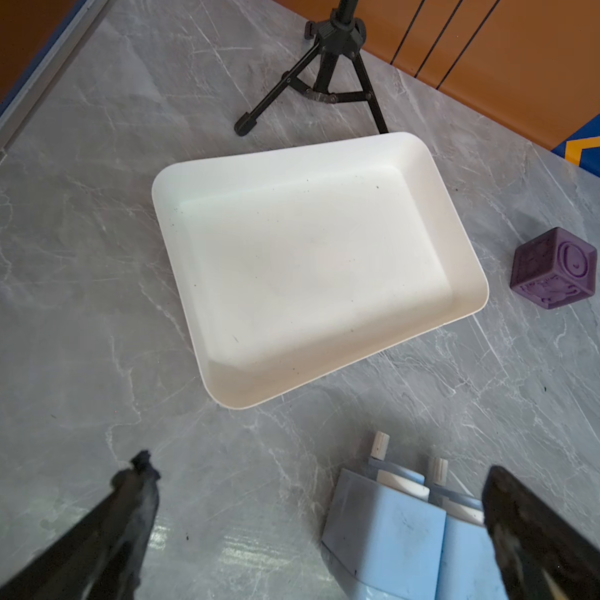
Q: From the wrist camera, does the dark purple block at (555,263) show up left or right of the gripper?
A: right
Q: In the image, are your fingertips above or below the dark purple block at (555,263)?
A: below
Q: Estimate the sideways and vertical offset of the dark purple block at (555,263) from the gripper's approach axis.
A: right: 9.4 inches, down: 1.6 inches
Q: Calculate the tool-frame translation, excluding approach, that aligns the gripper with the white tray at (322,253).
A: left: 0.1 inches, down: 1.0 inches
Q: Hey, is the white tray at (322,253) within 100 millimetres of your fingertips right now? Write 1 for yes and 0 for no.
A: 0
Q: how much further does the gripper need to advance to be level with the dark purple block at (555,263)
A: 10.2 inches
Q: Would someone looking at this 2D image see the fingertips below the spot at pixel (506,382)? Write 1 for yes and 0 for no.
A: 1
